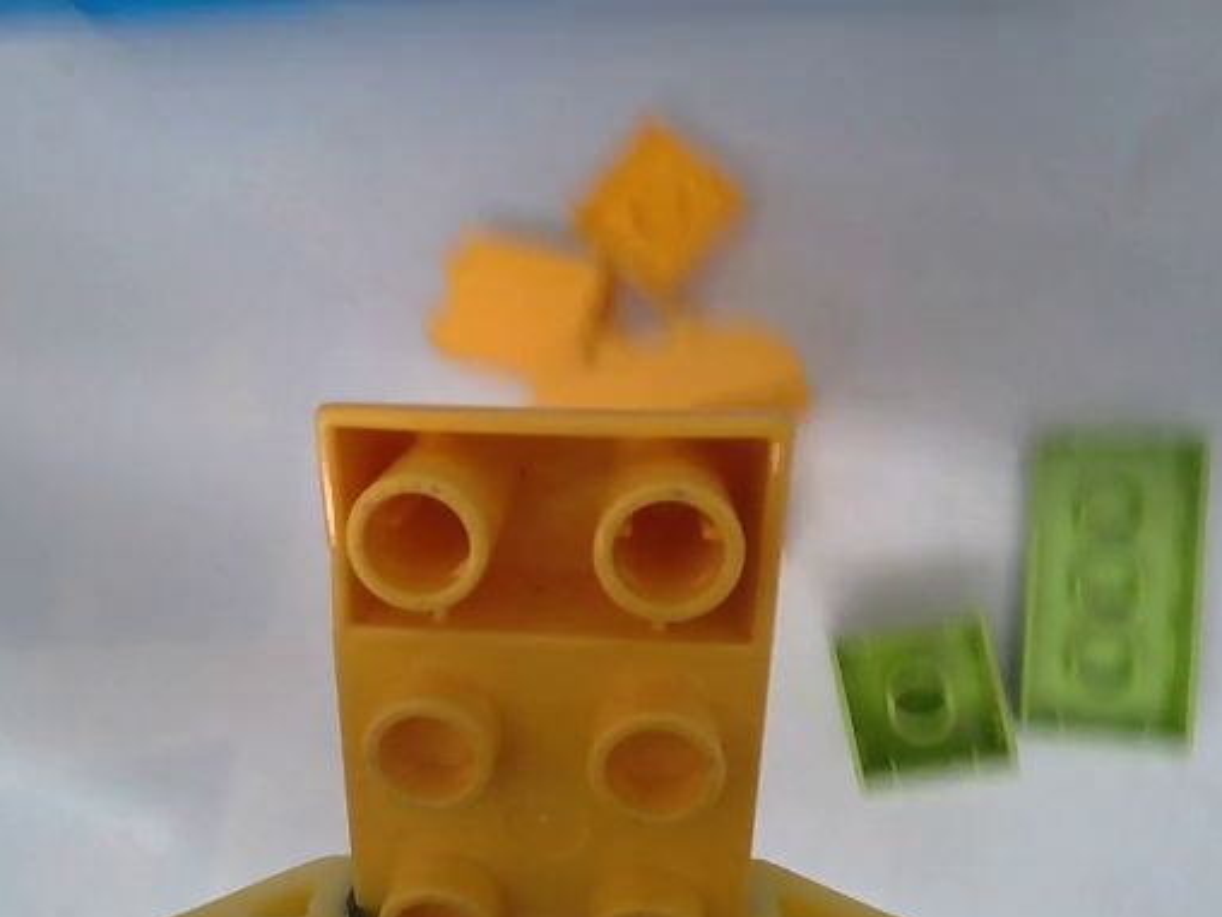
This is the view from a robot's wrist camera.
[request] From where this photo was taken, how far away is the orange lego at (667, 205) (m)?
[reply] The camera is 0.224 m from the orange lego at (667, 205).
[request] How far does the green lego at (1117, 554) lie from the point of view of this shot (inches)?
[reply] 7.7 in from the camera.
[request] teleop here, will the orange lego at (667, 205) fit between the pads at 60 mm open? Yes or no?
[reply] yes
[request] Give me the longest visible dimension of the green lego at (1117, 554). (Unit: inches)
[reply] 2.4 in.
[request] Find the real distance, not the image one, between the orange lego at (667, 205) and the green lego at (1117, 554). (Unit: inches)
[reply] Just about 5.0 in.
